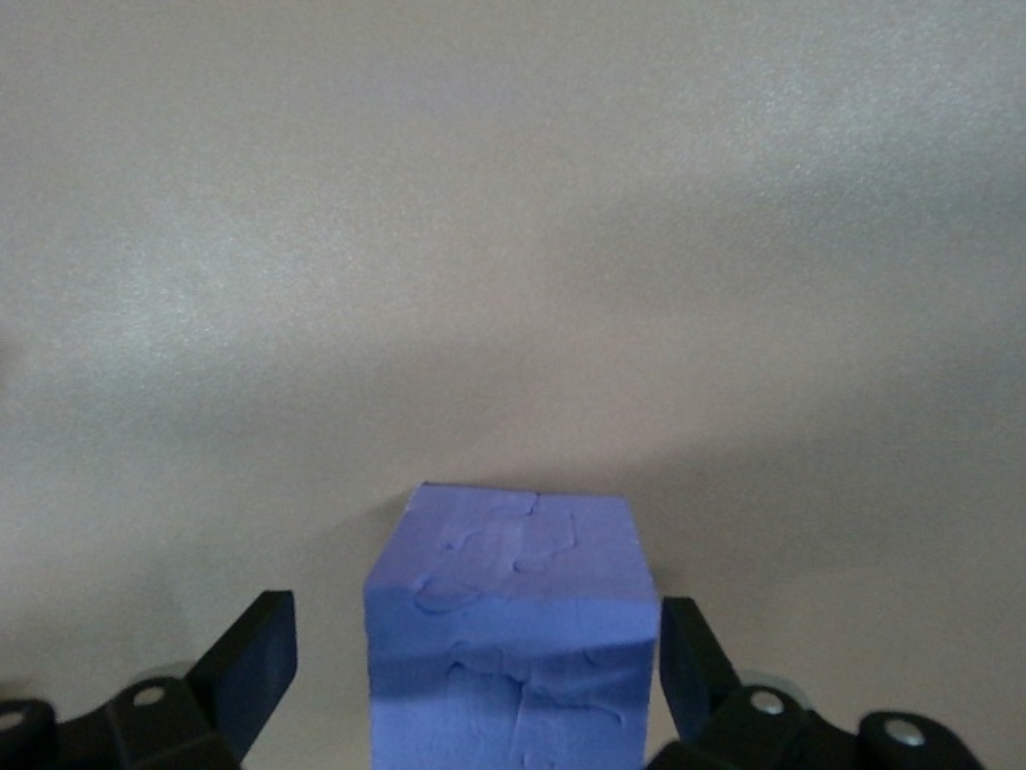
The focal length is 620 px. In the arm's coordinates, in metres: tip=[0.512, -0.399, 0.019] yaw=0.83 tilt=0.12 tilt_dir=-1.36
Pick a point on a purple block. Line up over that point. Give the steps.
Purple block: pixel (513, 616)
Going straight down, the gripper lands at: (479, 626)
Error right in the image ≈ 0.012 m
Error up in the image ≈ 0.022 m
Image right, in the arm's axes = (cos(yaw), sin(yaw)) = (cos(0.83), sin(0.83)) = (0.675, 0.738)
Image up, in the arm's axes = (-sin(yaw), cos(yaw)) = (-0.738, 0.675)
Move = error right * image right + error up * image up = 0.012 * (0.675, 0.738) + 0.022 * (-0.738, 0.675) = (-0.008, 0.024) m
Target = tip + move = (0.512, -0.399) + (-0.008, 0.024) = (0.504, -0.375) m
Length of the move = sqrt((-0.008)^2 + 0.024^2) = 0.025 m
Lined up already (within 0.02 m)? 0.025 >= 0.02, so no
